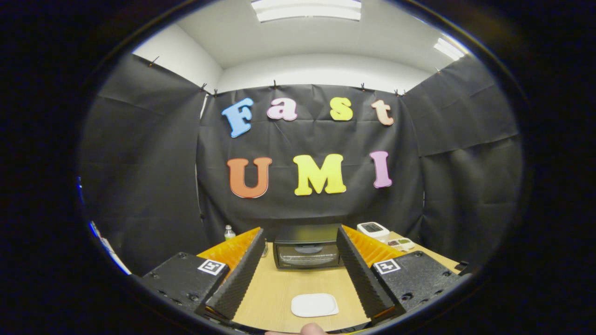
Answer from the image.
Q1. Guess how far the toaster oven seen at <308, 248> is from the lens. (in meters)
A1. 0.540

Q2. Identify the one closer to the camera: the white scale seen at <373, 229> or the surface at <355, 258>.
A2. surface at <355, 258>

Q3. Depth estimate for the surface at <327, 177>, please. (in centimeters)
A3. 101.4

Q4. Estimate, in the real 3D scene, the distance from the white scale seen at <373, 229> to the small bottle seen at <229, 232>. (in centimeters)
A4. 74.0

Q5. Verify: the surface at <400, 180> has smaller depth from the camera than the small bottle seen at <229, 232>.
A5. No

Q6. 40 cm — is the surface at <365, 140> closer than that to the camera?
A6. No

